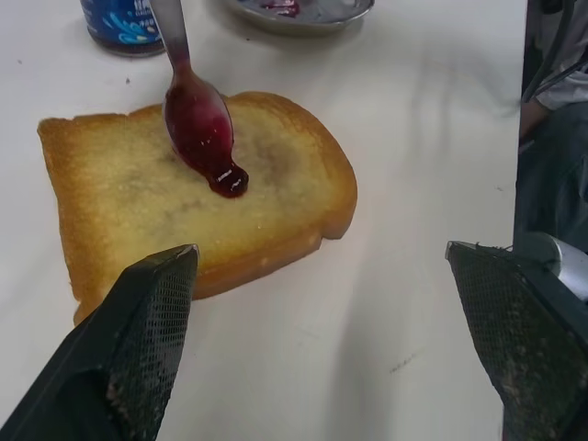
Input: what is distance between the spot at (482, 190) and the dark red jam seen at (228, 178)
[centimetres]
Output: Approx. 15.8 centimeters.
Input: So is the dark red jam seen at (228, 178) further from the camera than 7 centimeters, would you say? Reply YES or NO.
Output: YES.
Input: In terms of distance to the camera, which is greater: the spot at (74, 317) or the spot at (114, 125)?
Output: The spot at (114, 125).
Input: Which lies at a shorter distance from the camera: the spot at (140, 209) or the spot at (426, 227)?
Output: The spot at (140, 209).
